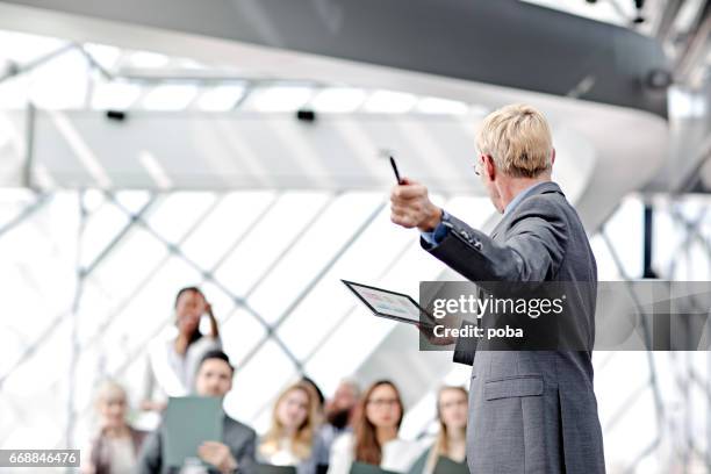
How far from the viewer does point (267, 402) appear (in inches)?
770

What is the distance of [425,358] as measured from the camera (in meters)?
19.0

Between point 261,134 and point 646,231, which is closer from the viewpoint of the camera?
point 261,134

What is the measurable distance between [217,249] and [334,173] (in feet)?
19.7

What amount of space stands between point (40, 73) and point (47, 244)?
2.26 metres

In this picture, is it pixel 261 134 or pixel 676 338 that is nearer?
pixel 676 338

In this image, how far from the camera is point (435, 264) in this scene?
54.9 ft

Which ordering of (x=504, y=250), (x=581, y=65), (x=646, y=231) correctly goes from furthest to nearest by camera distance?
1. (x=646, y=231)
2. (x=581, y=65)
3. (x=504, y=250)

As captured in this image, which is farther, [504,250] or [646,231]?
[646,231]

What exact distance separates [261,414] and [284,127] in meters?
7.15

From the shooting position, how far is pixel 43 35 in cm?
810

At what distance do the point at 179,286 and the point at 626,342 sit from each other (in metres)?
16.4

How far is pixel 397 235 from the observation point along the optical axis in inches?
732

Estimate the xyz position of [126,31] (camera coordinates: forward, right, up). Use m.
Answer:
(7.86, -1.60, 1.43)

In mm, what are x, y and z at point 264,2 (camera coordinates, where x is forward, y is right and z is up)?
(8125, -659, 1690)

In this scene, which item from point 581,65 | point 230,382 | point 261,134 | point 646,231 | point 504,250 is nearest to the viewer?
point 504,250

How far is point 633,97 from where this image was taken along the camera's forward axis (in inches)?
396

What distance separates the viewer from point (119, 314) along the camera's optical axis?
61.7 feet

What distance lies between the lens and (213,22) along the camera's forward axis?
26.1ft

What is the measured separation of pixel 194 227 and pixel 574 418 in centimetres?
1678

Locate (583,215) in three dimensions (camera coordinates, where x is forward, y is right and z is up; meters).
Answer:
(13.62, 2.76, 0.26)

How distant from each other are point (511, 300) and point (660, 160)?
937 cm

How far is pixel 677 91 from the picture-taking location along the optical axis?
11734mm
